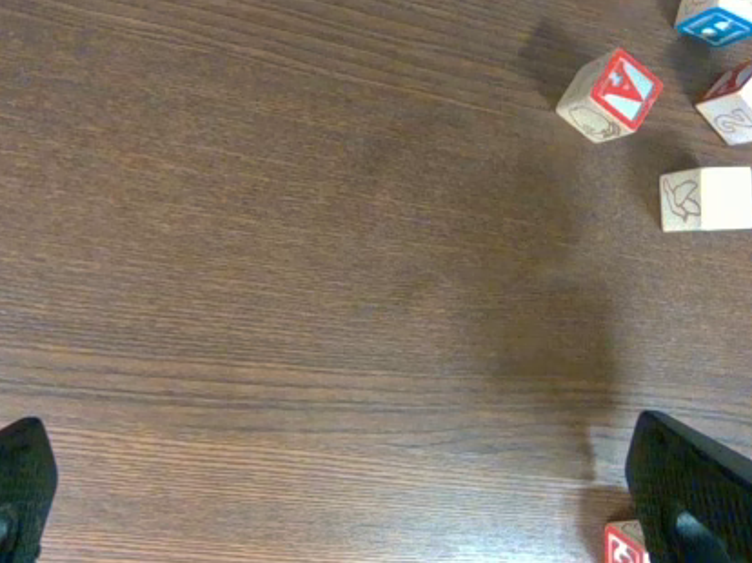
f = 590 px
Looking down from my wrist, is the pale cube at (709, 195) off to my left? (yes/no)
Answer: no
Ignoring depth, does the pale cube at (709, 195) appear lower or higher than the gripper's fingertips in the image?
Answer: higher
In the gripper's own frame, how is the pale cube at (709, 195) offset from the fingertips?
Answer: 17.7 cm right / 3.3 cm down / 19.5 cm forward
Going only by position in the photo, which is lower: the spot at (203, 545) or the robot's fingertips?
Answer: the spot at (203, 545)
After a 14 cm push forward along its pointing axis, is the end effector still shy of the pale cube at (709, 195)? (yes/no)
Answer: yes
